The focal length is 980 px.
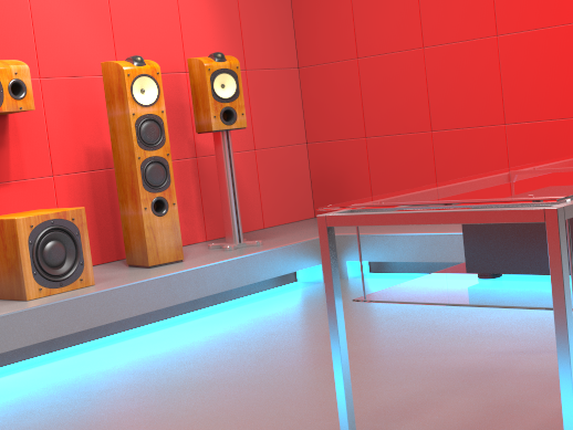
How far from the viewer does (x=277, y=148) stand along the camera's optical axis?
6.33 meters

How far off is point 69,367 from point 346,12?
3138 mm

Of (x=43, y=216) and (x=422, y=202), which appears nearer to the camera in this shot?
(x=422, y=202)

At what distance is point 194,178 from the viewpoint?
5791mm

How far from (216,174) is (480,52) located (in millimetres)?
1712

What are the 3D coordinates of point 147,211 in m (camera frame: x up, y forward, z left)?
(0.02, 4.87, 0.68)

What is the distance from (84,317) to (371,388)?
1.58 metres

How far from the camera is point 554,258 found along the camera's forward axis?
66.8 inches

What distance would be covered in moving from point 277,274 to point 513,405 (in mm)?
2449

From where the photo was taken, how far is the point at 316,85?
641cm

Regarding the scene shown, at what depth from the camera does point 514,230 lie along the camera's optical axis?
2.09 m

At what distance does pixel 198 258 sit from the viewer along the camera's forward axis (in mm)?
5084

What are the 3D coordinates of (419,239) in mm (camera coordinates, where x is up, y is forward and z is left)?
(-126, 5060, -691)

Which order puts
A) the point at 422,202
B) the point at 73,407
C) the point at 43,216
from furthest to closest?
the point at 43,216, the point at 73,407, the point at 422,202

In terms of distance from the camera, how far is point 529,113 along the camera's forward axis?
5.42 meters

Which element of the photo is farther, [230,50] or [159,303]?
[230,50]

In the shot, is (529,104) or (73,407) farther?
(529,104)

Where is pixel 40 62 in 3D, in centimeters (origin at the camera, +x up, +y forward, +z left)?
(78, 504, 125)

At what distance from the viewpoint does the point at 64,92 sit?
5.14m

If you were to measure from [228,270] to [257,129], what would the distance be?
1.55 m

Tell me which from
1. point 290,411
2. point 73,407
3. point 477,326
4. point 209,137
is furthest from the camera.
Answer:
point 209,137

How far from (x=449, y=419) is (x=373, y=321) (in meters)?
1.48

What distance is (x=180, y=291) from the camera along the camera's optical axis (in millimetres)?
4648
